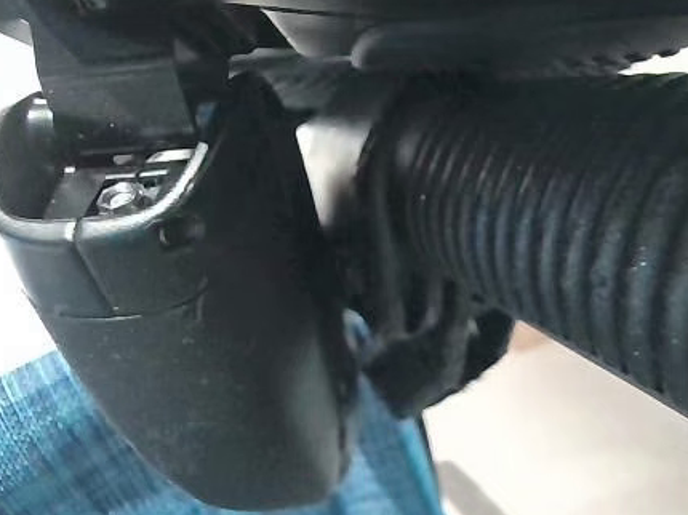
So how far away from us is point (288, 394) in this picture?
~7.7 centimeters.
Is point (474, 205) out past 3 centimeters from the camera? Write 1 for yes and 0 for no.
1
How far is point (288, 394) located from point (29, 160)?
~4.8 centimeters.
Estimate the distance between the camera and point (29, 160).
~6.5 centimeters.
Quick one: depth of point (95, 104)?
~6.0 centimeters.
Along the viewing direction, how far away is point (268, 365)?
~7.2 centimeters.
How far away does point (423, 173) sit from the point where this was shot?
~6.7 centimeters.
